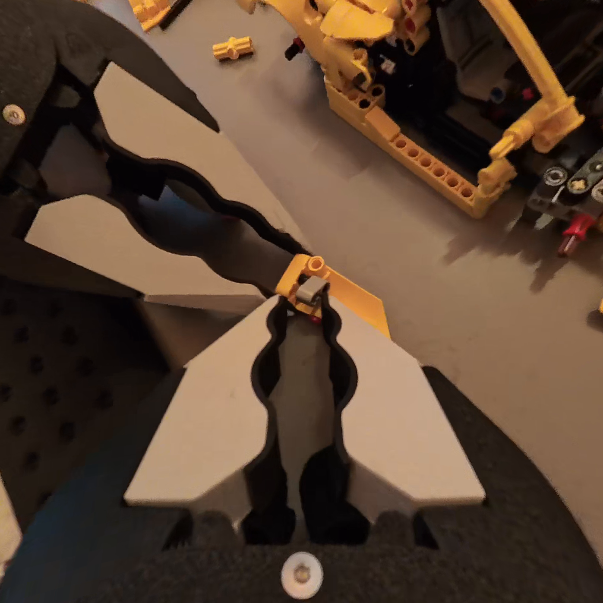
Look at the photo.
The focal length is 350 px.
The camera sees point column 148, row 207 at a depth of 0.217 m.
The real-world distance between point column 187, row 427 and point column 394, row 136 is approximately 0.158 m.
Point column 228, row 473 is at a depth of 0.065 m.
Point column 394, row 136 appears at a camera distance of 0.172 m.
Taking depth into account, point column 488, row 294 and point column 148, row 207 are 0.192 m apart.
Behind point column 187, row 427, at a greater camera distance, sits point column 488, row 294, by 0.071 m.
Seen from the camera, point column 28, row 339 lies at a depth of 0.188 m.
